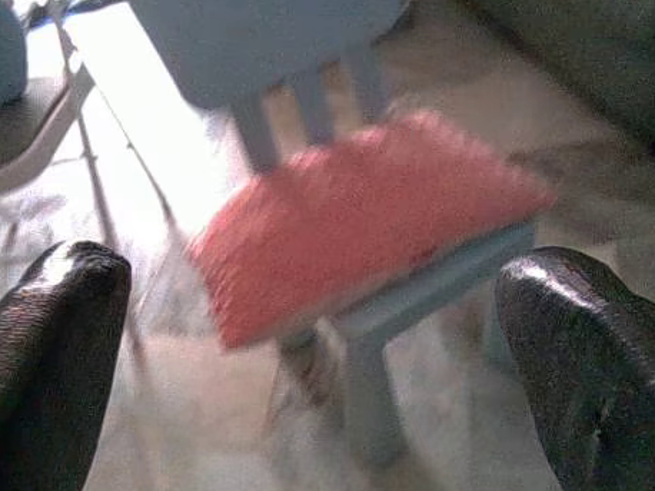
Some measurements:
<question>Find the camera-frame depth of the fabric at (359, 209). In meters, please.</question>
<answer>It's roughly 0.685 m from the lens.</answer>
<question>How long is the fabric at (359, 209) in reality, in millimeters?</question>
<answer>I'd guess 401 mm.</answer>
